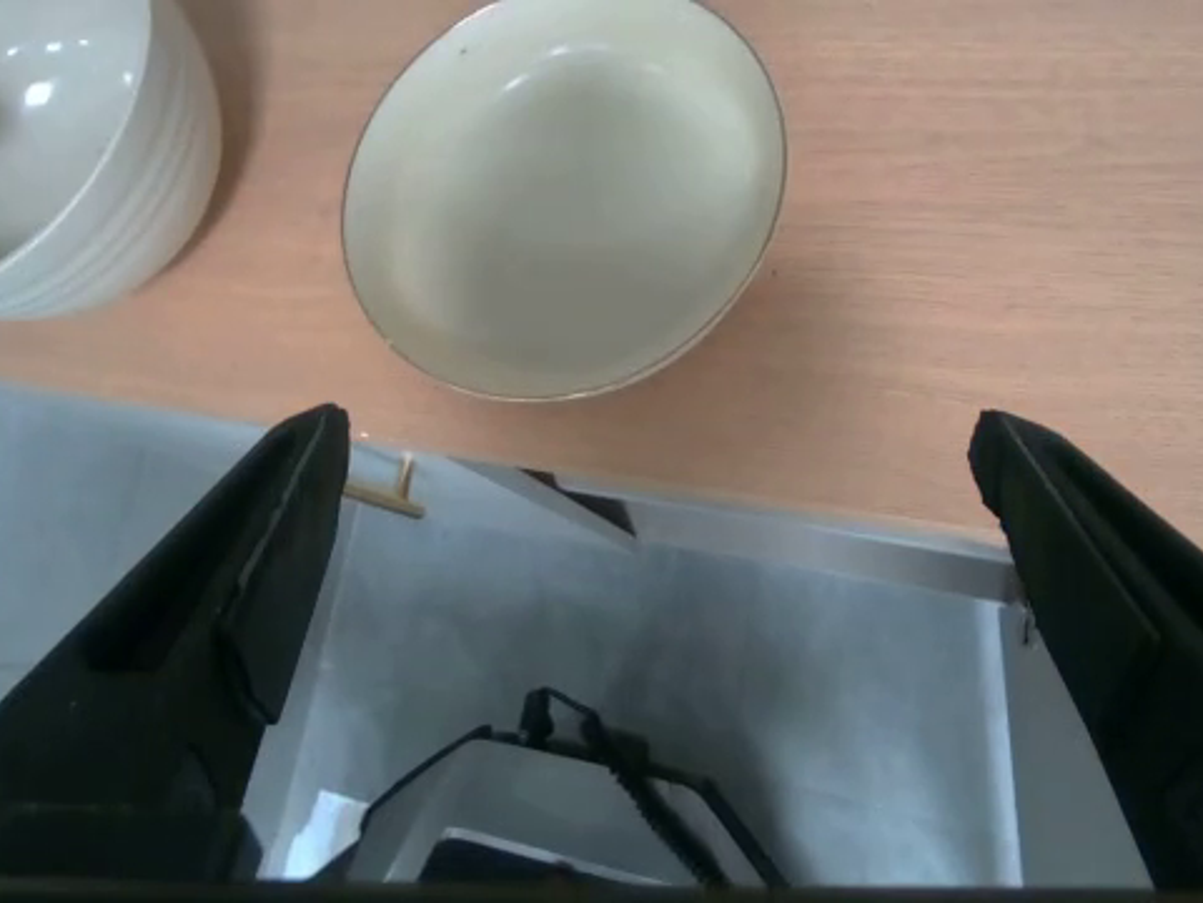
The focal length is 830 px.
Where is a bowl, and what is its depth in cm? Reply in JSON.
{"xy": [567, 176], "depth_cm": 25.3}
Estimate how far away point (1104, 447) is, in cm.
20.2
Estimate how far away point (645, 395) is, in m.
0.23
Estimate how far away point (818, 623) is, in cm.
95.0
